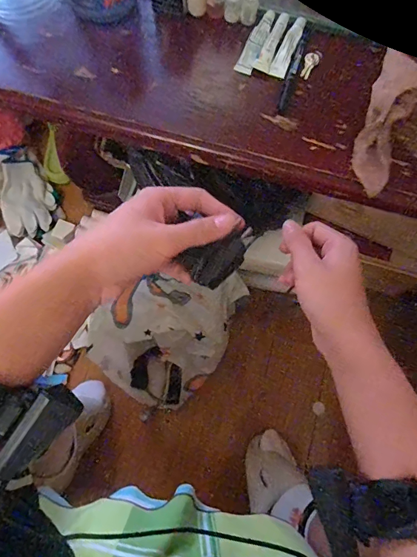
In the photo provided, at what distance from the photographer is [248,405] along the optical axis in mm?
870

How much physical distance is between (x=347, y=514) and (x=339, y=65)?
50.8cm

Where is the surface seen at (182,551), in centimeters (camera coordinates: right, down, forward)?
(-3.3, 34.6, 50.5)

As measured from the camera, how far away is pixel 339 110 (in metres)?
0.508

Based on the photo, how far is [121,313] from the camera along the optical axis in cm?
69.7

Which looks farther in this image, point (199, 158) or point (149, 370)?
point (149, 370)

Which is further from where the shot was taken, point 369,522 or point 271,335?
point 271,335

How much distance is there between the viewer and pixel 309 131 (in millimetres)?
508

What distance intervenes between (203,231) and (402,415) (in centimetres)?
20.5

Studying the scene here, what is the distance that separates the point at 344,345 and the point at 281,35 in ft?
1.393

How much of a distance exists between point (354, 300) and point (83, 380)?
0.742m

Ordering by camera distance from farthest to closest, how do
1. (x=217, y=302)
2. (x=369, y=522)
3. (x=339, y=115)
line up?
(x=217, y=302), (x=339, y=115), (x=369, y=522)

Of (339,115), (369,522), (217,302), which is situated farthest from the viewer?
(217,302)

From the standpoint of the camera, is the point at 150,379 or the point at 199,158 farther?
the point at 150,379

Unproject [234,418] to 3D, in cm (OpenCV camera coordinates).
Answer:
(5.8, 30.7, 87.0)

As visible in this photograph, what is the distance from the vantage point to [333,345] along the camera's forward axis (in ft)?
1.114

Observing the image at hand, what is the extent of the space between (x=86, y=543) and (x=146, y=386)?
0.416m

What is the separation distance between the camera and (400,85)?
427 millimetres

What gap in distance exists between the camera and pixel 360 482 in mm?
300

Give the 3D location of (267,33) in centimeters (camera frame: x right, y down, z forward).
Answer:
(7.8, -32.4, 52.7)

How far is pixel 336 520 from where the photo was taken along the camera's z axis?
30.4 centimetres

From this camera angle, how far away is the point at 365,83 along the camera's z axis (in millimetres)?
507

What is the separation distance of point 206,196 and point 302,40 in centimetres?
33.1
